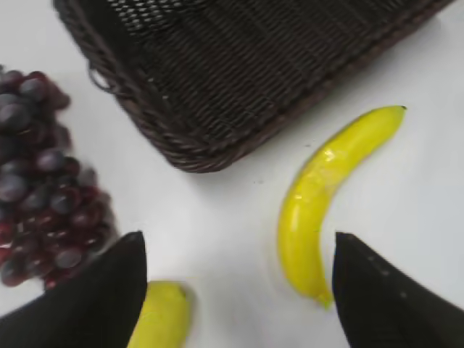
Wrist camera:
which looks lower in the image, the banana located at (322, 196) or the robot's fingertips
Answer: the robot's fingertips
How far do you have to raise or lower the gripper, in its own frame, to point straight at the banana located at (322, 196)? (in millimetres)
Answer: 62 mm down
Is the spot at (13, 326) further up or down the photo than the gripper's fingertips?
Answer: down
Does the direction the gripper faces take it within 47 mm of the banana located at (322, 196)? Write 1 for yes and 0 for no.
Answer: 0
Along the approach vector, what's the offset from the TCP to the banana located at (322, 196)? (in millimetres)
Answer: 177 mm
